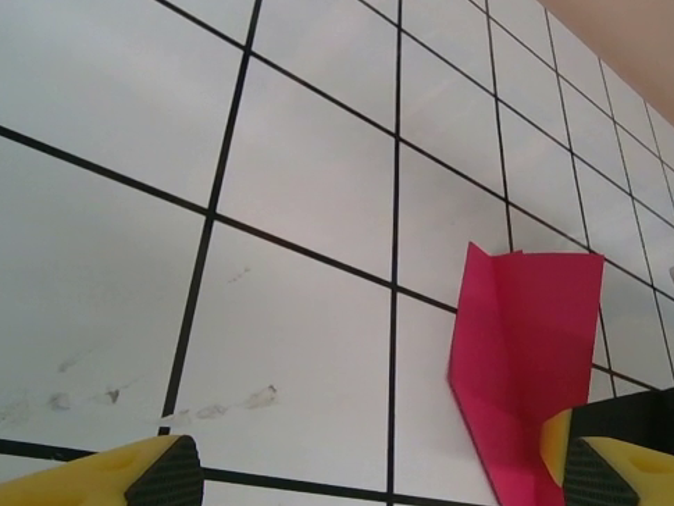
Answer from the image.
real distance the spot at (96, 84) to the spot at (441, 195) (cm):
19
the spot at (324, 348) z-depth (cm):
24
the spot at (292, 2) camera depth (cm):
32
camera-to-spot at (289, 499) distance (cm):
20
